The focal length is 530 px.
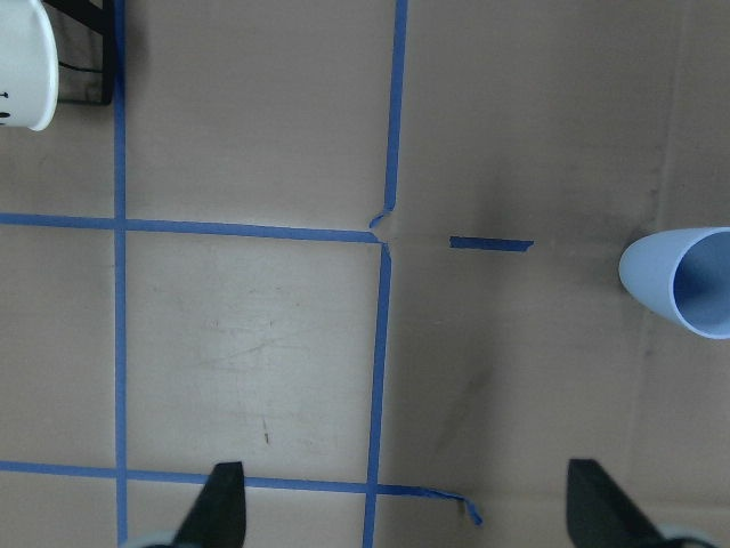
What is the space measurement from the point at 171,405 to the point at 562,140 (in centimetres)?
42.8

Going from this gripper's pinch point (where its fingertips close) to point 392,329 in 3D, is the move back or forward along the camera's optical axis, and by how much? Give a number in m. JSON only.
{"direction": "forward", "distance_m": 0.321}

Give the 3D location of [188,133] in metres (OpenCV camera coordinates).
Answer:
(-0.158, -0.122, 0.460)

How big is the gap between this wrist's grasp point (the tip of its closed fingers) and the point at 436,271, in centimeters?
32.3

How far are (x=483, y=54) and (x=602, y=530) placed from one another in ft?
1.345

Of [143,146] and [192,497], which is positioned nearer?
[143,146]

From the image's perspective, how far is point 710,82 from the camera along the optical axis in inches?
17.65

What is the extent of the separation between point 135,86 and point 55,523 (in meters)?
0.423

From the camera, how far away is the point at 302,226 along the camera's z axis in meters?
0.470

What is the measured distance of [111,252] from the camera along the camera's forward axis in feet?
1.559

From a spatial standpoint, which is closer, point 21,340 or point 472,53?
point 472,53

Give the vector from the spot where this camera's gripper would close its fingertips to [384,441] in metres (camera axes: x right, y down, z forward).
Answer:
(0.002, 0.099, 0.335)

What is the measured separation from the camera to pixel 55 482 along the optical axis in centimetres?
50.6

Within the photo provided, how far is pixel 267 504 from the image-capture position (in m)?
0.506

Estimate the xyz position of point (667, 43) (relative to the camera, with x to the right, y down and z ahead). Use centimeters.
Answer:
(25.2, -19.4, 44.5)

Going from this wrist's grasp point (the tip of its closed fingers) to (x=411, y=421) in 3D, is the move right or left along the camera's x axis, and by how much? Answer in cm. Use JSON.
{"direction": "right", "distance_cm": 2.7}

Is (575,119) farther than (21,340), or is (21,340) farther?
(21,340)

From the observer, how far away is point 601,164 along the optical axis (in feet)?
1.507

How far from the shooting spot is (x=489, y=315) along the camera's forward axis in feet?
1.570

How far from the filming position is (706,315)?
16.31 inches

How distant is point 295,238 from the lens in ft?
1.547

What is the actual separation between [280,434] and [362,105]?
1.014 feet

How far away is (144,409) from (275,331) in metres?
0.146

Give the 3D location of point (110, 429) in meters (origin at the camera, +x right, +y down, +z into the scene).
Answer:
(-0.246, 0.148, 0.498)

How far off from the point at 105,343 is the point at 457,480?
353 millimetres
